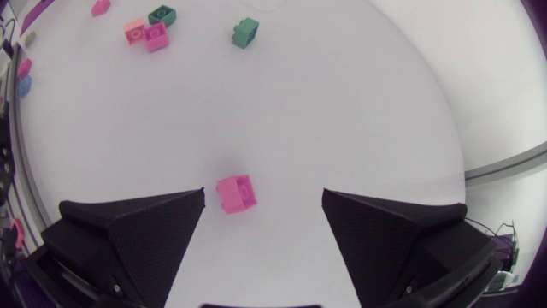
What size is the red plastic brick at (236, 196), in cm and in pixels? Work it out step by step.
Real size ~ 3.2 cm
Endpoints: (231, 176), (241, 212)
Apparent size = sqrt((241 - 231)**2 + (212 - 176)**2) = 37 px
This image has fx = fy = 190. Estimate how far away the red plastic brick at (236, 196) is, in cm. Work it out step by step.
Depth = focal length * real size / apparent size = 190 * 3.2 / 37 = 16.4 cm
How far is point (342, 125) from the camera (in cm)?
25.0
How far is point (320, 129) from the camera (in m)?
0.238
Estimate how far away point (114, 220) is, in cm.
3.6
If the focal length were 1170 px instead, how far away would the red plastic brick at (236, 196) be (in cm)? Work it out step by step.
Depth = focal length * real size / apparent size = 1170 * 3.2 / 37 = 101.2 cm
